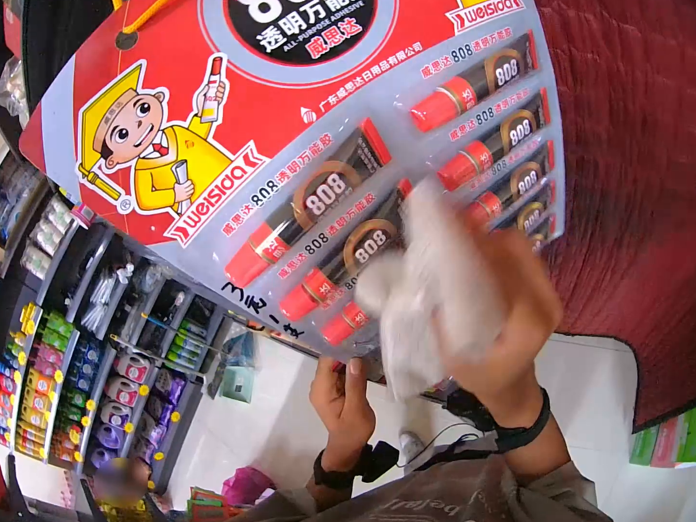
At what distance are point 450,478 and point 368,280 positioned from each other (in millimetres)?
333

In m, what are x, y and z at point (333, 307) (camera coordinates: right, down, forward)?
(-0.010, 0.032, 0.204)

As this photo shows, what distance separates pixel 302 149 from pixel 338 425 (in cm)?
23.8

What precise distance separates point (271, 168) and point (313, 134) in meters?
0.03

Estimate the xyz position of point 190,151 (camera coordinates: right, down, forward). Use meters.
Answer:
(-0.068, -0.049, 0.112)

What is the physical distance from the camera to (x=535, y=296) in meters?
0.13

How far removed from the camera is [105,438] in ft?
4.16

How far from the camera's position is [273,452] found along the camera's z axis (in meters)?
1.48

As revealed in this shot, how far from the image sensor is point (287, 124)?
0.414 ft

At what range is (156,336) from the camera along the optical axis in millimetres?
1933

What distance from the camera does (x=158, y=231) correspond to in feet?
0.40

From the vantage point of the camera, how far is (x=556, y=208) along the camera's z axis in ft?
0.76

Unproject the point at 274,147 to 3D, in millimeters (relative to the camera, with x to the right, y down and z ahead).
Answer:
(-34, -54, 130)

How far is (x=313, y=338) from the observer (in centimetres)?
20.7

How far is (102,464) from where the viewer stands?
1193mm
